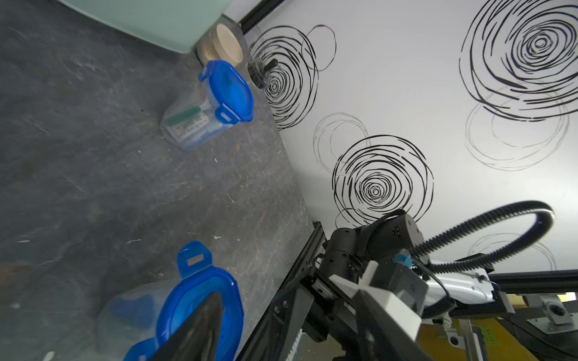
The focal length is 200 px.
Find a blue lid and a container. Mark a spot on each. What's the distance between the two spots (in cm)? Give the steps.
Blue lid: at (229, 88), depth ≈ 29.3 cm
Container: at (217, 104), depth ≈ 27.8 cm
Gap across the image ≈ 3.0 cm
Depth gap = 29.3 − 27.8 = 1.5 cm
Distance = √(gap across the image² + depth gap²) = √(3.0² + 1.5²) = 3.4 cm
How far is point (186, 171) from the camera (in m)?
0.362
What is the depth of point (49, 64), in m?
0.244
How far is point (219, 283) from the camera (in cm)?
18.9
